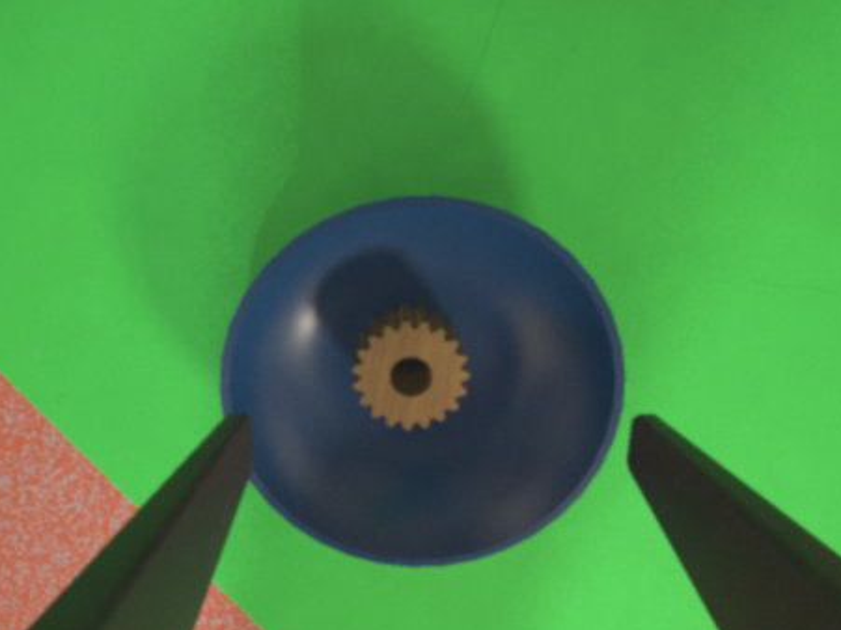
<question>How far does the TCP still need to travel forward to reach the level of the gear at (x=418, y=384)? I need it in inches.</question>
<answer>1.8 in</answer>
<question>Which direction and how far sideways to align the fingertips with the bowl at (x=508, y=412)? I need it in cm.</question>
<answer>2.8 cm to the right</answer>
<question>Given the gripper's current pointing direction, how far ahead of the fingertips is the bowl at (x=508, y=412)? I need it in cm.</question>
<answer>5.7 cm</answer>
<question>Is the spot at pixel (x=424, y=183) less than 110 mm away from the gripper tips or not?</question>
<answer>yes</answer>
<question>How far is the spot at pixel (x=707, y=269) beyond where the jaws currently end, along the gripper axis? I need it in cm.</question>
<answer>6.2 cm</answer>
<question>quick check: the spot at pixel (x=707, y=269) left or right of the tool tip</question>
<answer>right</answer>
